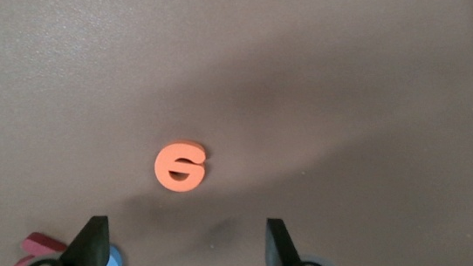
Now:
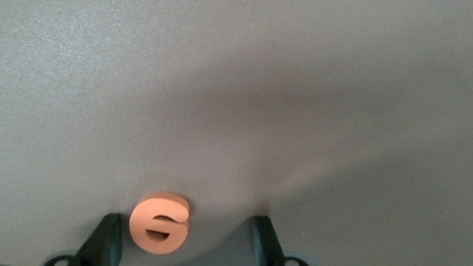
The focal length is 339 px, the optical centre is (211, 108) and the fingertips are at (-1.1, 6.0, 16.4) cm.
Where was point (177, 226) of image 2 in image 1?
[196, 167]
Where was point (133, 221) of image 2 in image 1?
[158, 164]
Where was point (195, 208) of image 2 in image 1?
[211, 153]
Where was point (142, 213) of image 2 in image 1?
[165, 156]
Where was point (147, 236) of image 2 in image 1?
[170, 177]
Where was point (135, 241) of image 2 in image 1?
[160, 181]
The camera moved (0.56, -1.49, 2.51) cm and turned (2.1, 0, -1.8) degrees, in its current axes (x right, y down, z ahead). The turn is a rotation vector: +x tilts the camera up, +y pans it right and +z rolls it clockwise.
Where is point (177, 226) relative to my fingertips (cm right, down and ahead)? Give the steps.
In image 1: (196, 167)
Lens distortion: small
Without the rotation = (196, 167) rotated by (-2.1, 0, 1.8) degrees = (194, 179)
Disparity in y = 179 - 226 = -47 px
Pixels from centre = 179 - 108 = 71 px
Depth = (focal length × move down - pixels from centre × move ahead) / disparity = (339 × (-1.49) - 71 × 2.51) / (-47) = (-505.11 - 178.21) / (-47) = -683.32 / (-47) = 14.5 cm
Right of the camera = (x - centre x) × depth / focal length = (177 - 211) × 14.5 / 339 = -1.5 cm
Down from the camera = (y - centre y) × depth / focal length = (226 - 108) × 14.5 / 339 = 5.0 cm
From the fingertips = (right, down, depth) - fingertips = (-1.5, 5.0, 14.5) - (-1.1, 6.0, 16.4) = (-0.4, -1.0, -1.9) cm
Would the fingertips close on that exact spot? maybe
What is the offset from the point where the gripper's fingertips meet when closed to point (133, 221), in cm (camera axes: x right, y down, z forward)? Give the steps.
In image 1: (158, 164)
Lens distortion: small
Without the rotation = (158, 164) rotated by (-2.1, 0, 1.8) degrees = (156, 175)
Disparity in y = 175 - 221 = -46 px
Pixels from centre = 175 - 108 = 67 px
Depth = (focal length × move down - pixels from centre × move ahead) / disparity = (339 × (-1.49) - 67 × 2.51) / (-46) = (-505.11 - 168.17) / (-46) = -673.28 / (-46) = 14.6 cm
Right of the camera = (x - centre x) × depth / focal length = (133 - 211) × 14.6 / 339 = -3.4 cm
Down from the camera = (y - centre y) × depth / focal length = (221 - 108) × 14.6 / 339 = 4.9 cm
From the fingertips = (right, down, depth) - fingertips = (-3.4, 4.9, 14.6) - (-1.1, 6.0, 16.4) = (-2.3, -1.1, -1.8) cm
Would the fingertips close on that exact spot? maybe
